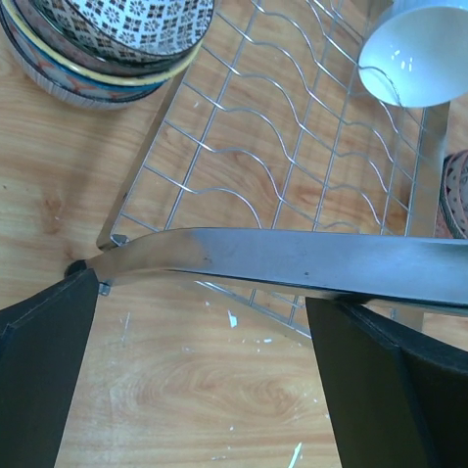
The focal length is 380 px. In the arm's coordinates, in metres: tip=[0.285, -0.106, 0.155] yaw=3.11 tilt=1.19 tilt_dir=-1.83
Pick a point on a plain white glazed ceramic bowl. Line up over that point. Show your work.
Plain white glazed ceramic bowl: at (435, 46)
Where the gripper would land: (200, 286)
Error right in the image ≈ 0.295 m
Error up in the image ≈ 0.281 m
Image right, in the arm's axes = (cos(yaw), sin(yaw)) = (cos(3.11), sin(3.11)) = (-1.000, 0.032)
Image up, in the arm's axes = (-sin(yaw), cos(yaw)) = (-0.032, -1.000)
Move = error right * image right + error up * image up = 0.295 * (-1.000, 0.032) + 0.281 * (-0.032, -1.000) = (-0.304, -0.272) m
New position = tip + move = (0.285, -0.106) + (-0.304, -0.272) = (-0.019, -0.378) m
Length of the move = sqrt((-0.304)^2 + (-0.272)^2) = 0.408 m
Lined up already (within 0.02 m)? 0.408 >= 0.02, so no
